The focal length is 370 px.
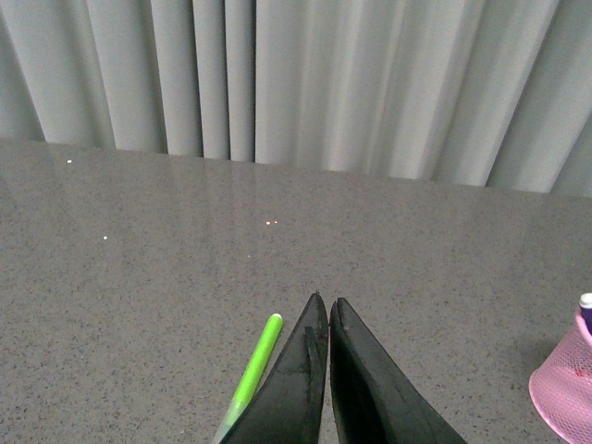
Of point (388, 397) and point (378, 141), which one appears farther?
point (378, 141)

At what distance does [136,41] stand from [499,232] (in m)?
0.651

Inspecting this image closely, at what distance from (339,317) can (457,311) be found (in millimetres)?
368

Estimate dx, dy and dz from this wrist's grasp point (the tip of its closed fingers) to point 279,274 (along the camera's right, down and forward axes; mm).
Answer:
(-28, 34, 341)

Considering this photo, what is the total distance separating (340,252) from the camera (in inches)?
19.15

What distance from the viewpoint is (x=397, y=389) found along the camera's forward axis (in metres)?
0.067

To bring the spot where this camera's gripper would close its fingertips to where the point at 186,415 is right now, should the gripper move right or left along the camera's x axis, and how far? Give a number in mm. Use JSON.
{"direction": "left", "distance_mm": 96}

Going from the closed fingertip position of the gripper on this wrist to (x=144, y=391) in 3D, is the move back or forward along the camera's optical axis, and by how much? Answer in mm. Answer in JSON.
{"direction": "forward", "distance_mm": 206}

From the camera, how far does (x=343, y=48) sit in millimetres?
577

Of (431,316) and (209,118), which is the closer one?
(431,316)

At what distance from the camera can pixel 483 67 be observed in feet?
1.895

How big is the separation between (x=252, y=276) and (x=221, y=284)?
0.122 ft

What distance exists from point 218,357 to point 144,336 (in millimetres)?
78

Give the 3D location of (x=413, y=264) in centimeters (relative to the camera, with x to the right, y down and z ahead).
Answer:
(15.0, 4.7, 47.2)

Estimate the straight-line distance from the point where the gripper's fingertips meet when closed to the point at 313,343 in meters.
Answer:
0.025

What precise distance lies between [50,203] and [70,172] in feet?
0.363

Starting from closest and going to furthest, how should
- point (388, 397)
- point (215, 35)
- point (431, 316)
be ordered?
point (388, 397)
point (431, 316)
point (215, 35)

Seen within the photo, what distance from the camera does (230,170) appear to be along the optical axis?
0.676 meters

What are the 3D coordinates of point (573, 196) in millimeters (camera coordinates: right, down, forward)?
(504, -56, 661)

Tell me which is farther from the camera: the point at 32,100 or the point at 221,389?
the point at 32,100

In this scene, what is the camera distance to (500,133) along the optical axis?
2.012 ft

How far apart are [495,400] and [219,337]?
255 mm

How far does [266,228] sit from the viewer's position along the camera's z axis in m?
0.523

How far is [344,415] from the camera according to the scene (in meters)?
0.077

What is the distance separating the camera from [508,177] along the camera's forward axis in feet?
2.246

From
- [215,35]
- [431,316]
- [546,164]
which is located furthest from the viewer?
[546,164]

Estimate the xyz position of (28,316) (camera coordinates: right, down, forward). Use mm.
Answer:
(-269, 90, 368)
